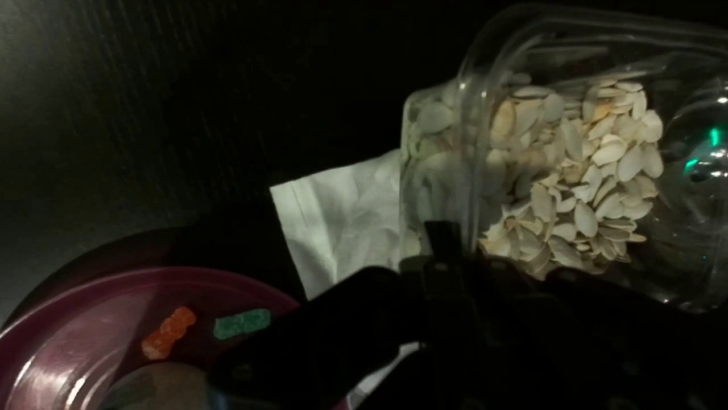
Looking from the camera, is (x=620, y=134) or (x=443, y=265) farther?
(x=620, y=134)

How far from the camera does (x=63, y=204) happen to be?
0.187 meters

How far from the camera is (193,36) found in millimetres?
192

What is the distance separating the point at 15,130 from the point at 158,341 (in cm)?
11.2

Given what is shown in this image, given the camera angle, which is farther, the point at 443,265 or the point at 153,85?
the point at 153,85

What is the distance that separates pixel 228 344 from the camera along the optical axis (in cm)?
21.9

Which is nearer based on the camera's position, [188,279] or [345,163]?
[188,279]

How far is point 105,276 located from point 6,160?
2.47 inches

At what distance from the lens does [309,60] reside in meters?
0.212

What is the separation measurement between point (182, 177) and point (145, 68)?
0.051m

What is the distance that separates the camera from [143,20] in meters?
0.184

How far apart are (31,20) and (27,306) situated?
125 millimetres

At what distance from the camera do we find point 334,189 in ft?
0.716

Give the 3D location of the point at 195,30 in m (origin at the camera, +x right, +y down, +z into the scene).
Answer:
(-0.078, -0.081, 0.192)

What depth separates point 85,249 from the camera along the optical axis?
0.194m

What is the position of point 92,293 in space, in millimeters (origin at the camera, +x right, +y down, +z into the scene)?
(-125, 40, 192)

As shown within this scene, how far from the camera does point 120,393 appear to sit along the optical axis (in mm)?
189
